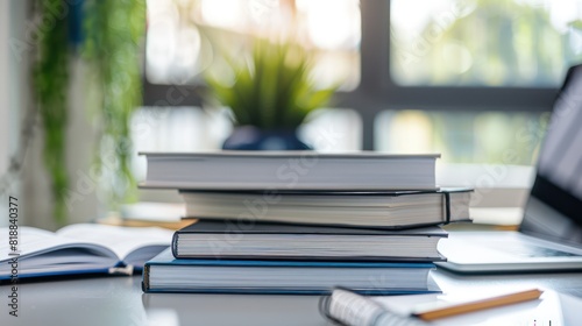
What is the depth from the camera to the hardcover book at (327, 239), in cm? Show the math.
Edges: (171, 239), (438, 243)
Physical span parallel to the image plane ≈ 25.3 cm
Span in the image = √((438 - 171)² + (243 - 239)²) = 267 px
Focal length ≈ 670 px
Distance from the camera = focal length × physical span / span in the image = 670 × 25.3 / 267 = 63.5 cm
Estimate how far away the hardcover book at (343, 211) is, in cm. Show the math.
Edges: (185, 209), (470, 207)
Physical span parallel to the image plane ≈ 28.7 cm
Span in the image = √((470 - 185)² + (209 - 207)²) = 285 px
Distance from the camera = focal length × physical span / span in the image = 670 × 28.7 / 285 = 67.5 cm
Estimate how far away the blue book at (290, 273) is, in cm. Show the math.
Edges: (143, 270), (429, 273)
Physical span parallel to the image plane ≈ 26.8 cm
Span in the image = √((429 - 143)² + (273 - 270)²) = 286 px
Distance from the camera = focal length × physical span / span in the image = 670 × 26.8 / 286 = 62.8 cm
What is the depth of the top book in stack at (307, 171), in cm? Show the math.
Edges: (146, 171), (435, 171)
Physical span parallel to the image plane ≈ 28.8 cm
Span in the image = 435 - 146 = 289 px
Distance from the camera = focal length × physical span / span in the image = 670 × 28.8 / 289 = 66.8 cm
